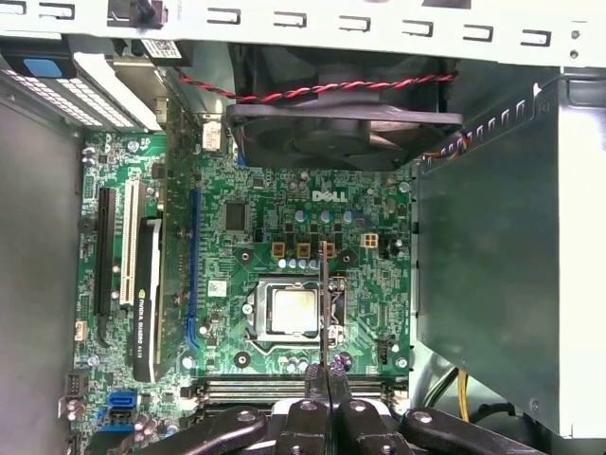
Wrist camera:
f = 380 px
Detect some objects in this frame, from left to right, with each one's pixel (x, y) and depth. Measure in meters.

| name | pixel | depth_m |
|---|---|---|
| metal computer case | [40, 152] | 0.229 |
| green motherboard | [196, 263] | 0.269 |
| black cooling fan | [365, 129] | 0.174 |
| yellow cable | [462, 376] | 0.262 |

